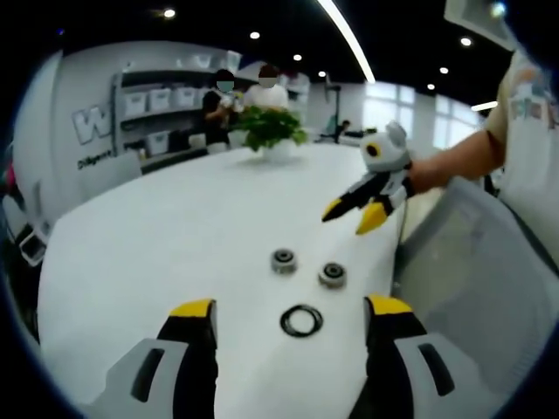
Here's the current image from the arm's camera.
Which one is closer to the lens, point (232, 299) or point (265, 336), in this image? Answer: point (265, 336)
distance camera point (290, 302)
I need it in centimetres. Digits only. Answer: 22.9
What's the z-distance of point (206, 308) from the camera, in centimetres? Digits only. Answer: 9.0
